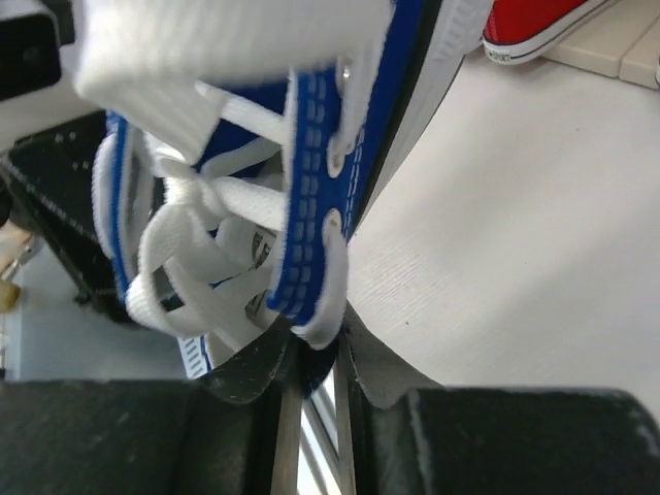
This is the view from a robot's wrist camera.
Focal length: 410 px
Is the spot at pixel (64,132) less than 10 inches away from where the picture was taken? Yes
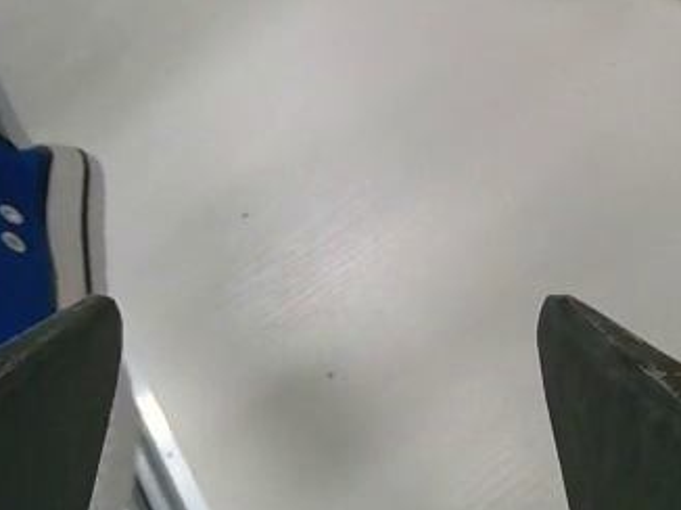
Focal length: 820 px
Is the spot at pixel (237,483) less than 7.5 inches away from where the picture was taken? No
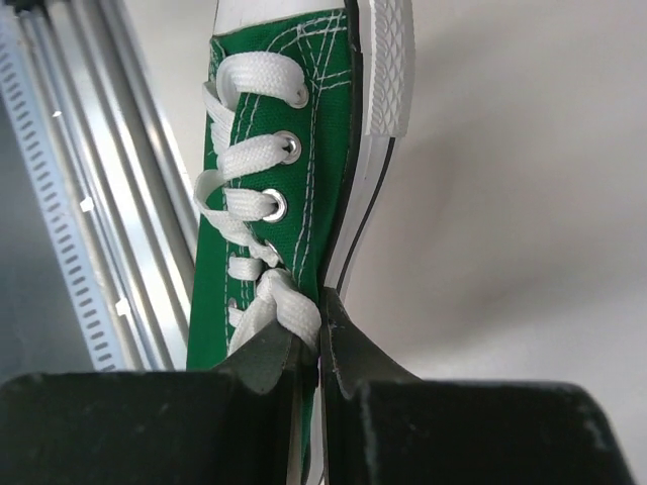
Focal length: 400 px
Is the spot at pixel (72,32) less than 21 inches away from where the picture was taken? Yes
